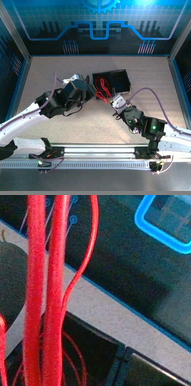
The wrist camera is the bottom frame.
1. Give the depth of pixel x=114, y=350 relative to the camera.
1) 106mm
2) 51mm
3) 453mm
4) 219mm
3
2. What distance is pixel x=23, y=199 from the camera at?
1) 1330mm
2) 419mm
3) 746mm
3
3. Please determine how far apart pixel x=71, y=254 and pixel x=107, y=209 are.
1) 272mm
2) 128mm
2
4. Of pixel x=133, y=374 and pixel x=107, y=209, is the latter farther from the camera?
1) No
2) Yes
2
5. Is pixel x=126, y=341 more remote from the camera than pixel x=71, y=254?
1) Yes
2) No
2
